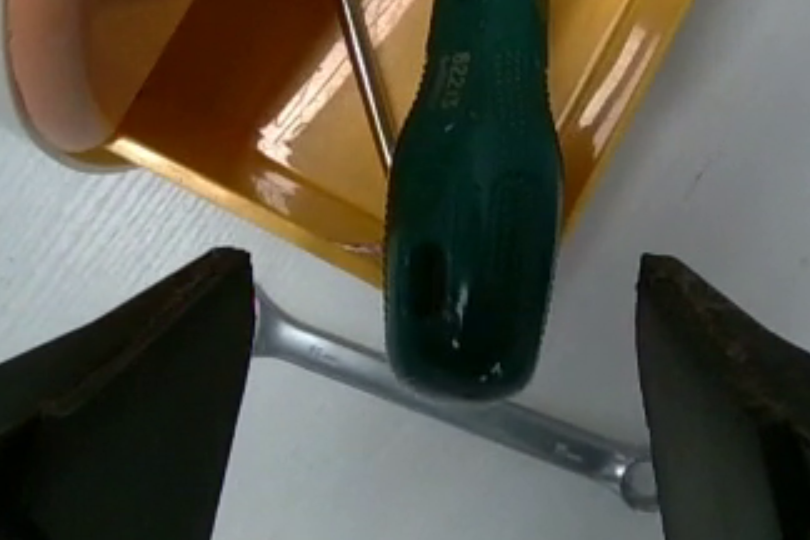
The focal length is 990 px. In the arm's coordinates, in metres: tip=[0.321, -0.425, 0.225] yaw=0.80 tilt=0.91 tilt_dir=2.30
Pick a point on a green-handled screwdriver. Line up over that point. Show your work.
Green-handled screwdriver: at (476, 178)
Spot straight below the gripper: (438, 267)
Error right in the picture: about 0.006 m
Error up in the picture: about 0.014 m
Picture right, in the arm's axes = (cos(yaw), sin(yaw)) = (cos(0.80), sin(0.80)) = (0.697, 0.717)
Picture up, in the arm's axes = (-sin(yaw), cos(yaw)) = (-0.717, 0.697)
Move = error right * picture right + error up * picture up = 0.006 * (0.697, 0.717) + 0.014 * (-0.717, 0.697) = (-0.006, 0.014) m
Goal = tip + move = (0.321, -0.425) + (-0.006, 0.014) = (0.315, -0.411) m
Length of the move = sqrt((-0.006)^2 + 0.014^2) = 0.015 m
Lined up already (within 0.02 m)? 0.015 < 0.02, so yes
